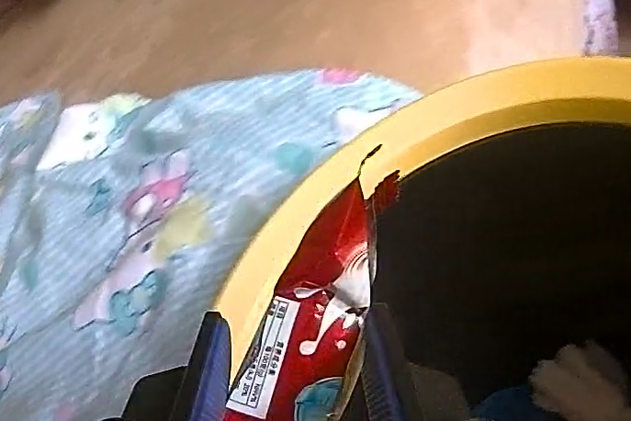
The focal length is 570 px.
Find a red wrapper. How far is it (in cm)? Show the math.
Location: (295, 381)
Opposite edges: (236, 378), (337, 418)
Size in pixels = √((337 - 236)² + (418 - 378)²) = 109 px
Actual size ≈ 2.2 cm
Distance from the camera = focal length × actual size / size in pixels = 570 × 2.2 / 109 = 11.5 cm
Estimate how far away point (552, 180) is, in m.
0.24
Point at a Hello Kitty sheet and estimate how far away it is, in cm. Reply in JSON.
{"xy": [60, 260], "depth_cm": 35.0}
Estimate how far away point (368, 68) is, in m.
0.36
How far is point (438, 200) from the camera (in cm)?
25.3
